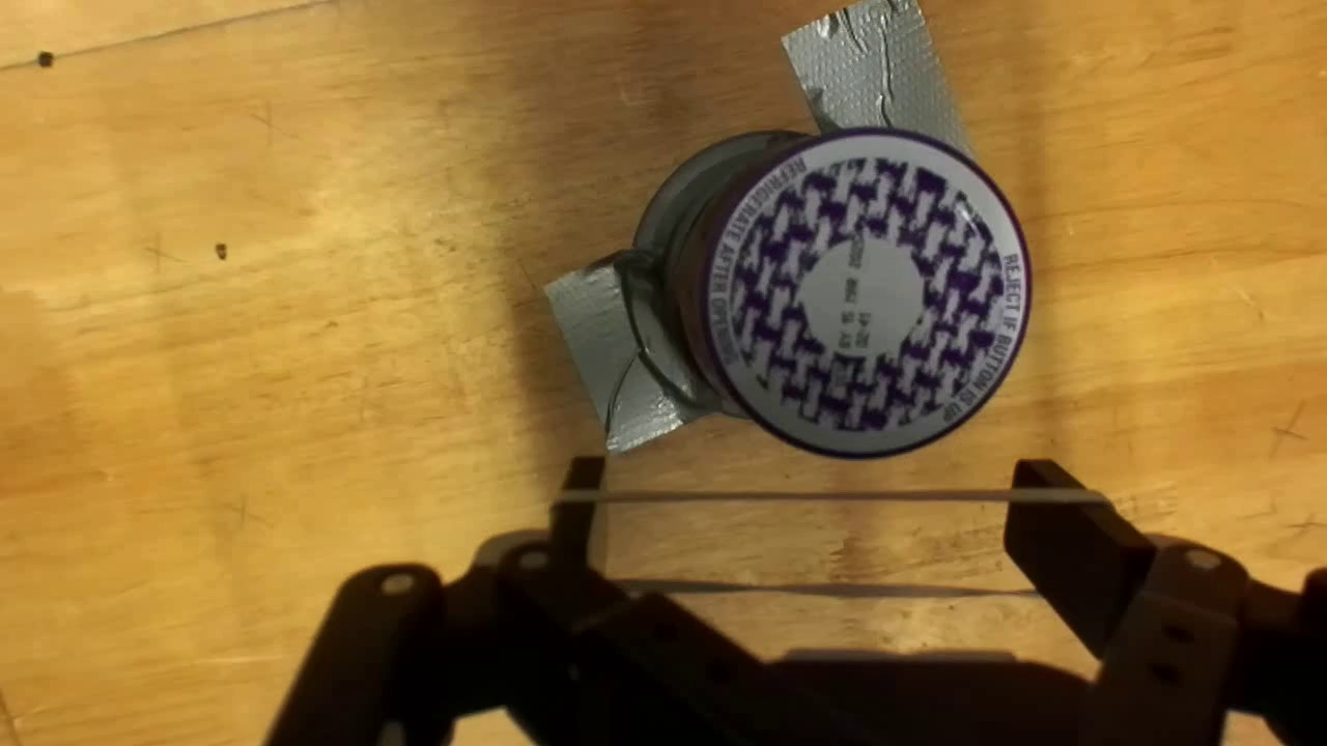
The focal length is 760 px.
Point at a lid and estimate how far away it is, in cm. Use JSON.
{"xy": [868, 291], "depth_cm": 15.1}
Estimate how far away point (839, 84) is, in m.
0.273
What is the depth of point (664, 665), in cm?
8.5
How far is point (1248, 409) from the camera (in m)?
0.292
